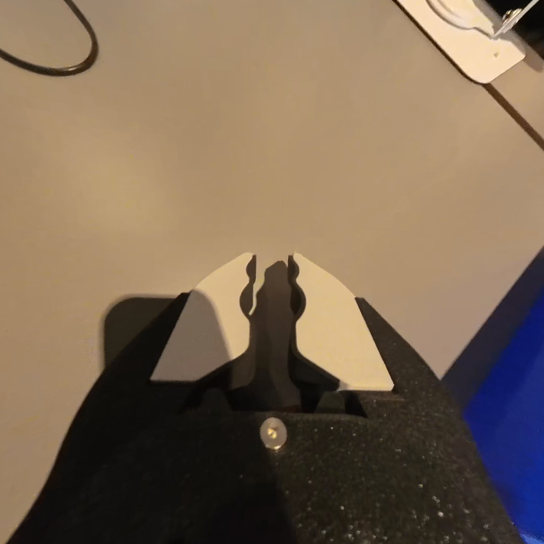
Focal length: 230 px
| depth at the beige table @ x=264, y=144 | 7.2 inches. |
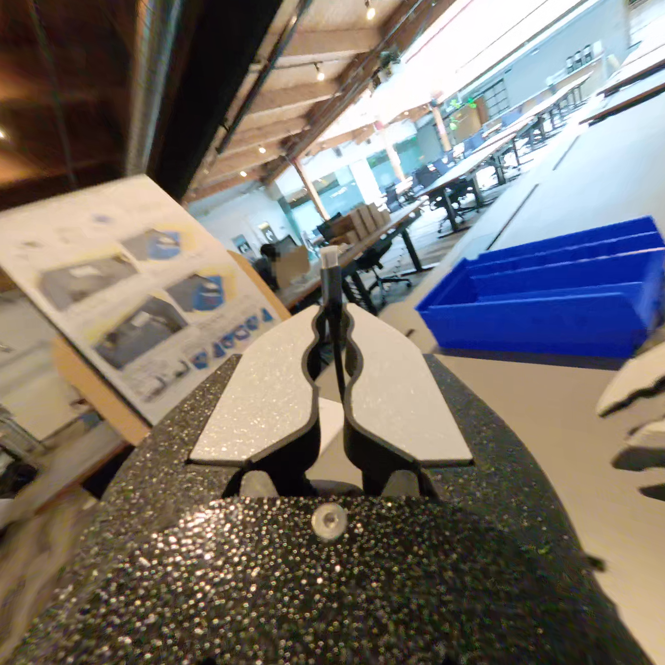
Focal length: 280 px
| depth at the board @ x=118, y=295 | 17.8 inches. |
